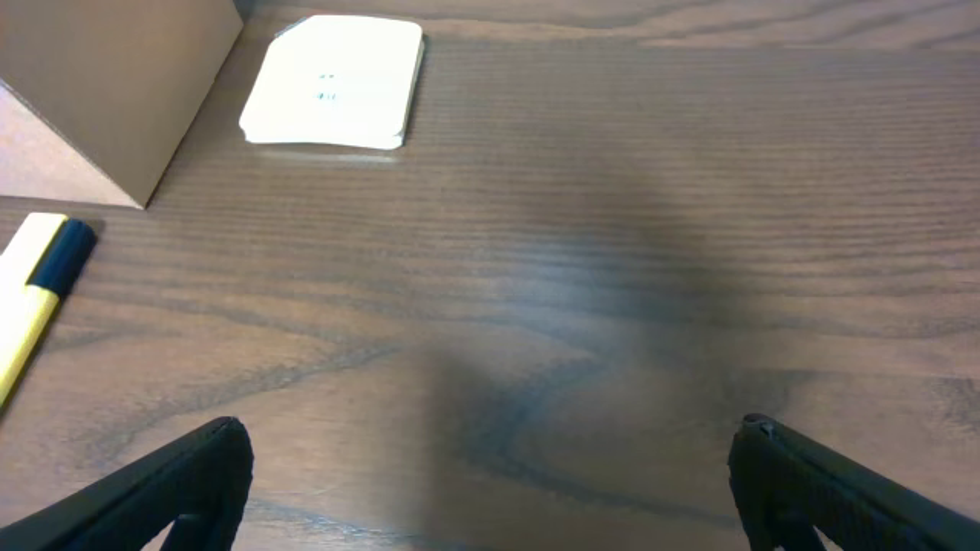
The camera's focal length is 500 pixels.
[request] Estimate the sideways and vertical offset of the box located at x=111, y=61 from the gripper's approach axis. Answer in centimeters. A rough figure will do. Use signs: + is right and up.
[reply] (-15, 7)
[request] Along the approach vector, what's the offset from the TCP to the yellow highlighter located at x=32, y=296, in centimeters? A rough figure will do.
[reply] 10
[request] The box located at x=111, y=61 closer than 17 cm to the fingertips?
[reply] No.
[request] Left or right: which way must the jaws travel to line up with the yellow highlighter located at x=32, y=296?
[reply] left
